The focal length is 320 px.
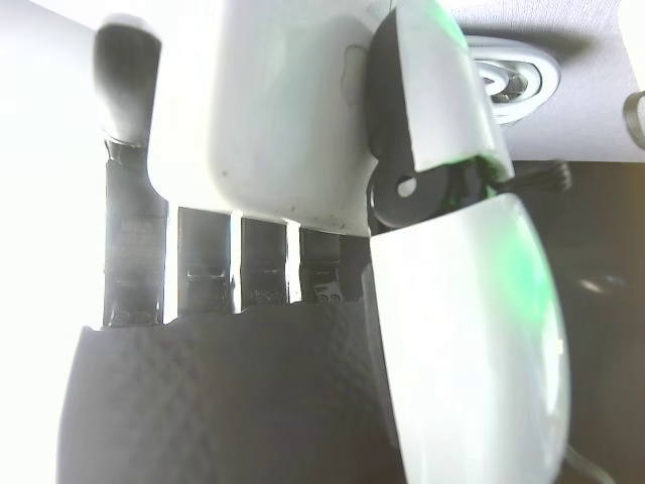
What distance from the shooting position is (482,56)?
18.1cm

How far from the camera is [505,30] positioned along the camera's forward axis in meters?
0.189

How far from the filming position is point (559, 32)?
0.619 ft

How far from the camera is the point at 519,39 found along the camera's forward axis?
0.198 meters

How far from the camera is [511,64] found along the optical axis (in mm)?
192

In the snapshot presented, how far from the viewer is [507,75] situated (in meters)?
0.201
